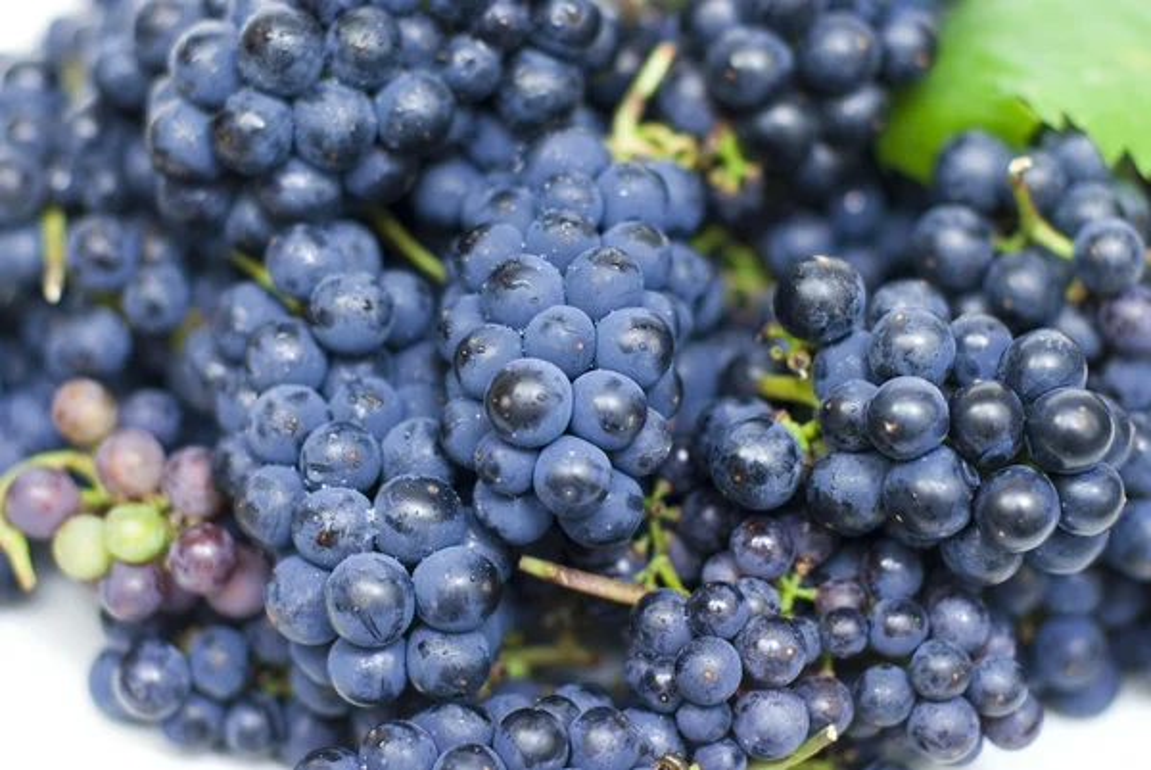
Prompt: Planning a pinch grasp on the grape at (931, 494): how wide is it (centimeters)? Digits only.
Response: 1.6

Prompt: Planning a pinch grasp on the grape stem at (582, 580): how wide is it (centimeters)? Digits only.
Response: 0.3

Prompt: Planning a pinch grasp on the pink grape at (202, 559): how wide is it (centimeters)? Digits only.
Response: 1.2

